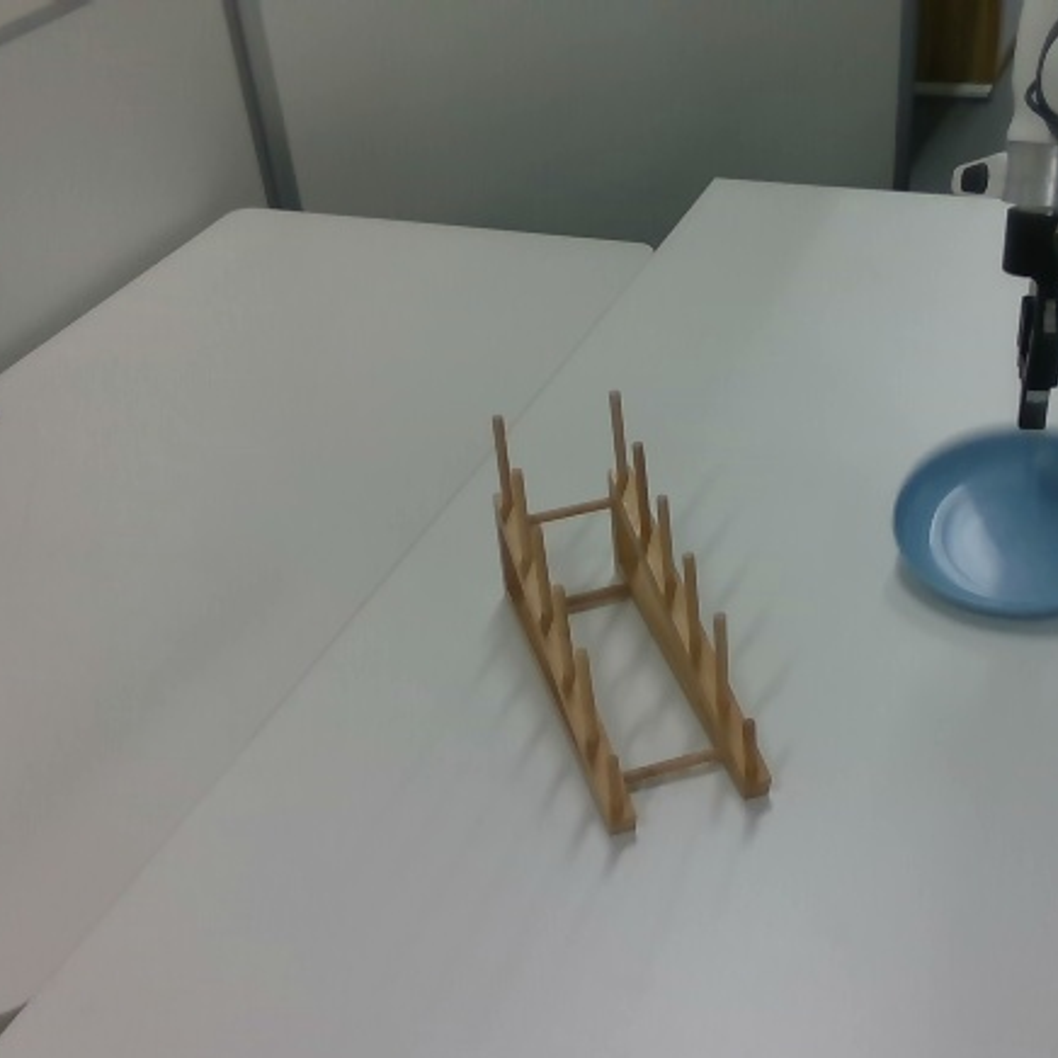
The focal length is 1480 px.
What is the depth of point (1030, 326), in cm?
120.2
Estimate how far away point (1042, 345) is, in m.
1.169
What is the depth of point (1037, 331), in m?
1.161
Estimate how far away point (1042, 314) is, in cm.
117.7
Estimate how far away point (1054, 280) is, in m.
1.169
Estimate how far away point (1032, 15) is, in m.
1.119
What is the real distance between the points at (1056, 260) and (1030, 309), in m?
0.048
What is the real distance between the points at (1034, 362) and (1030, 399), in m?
0.047
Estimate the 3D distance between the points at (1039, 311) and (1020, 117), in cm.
15.0
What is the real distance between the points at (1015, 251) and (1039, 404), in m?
0.128
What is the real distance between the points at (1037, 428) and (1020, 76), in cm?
28.1
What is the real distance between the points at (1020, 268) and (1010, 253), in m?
0.017
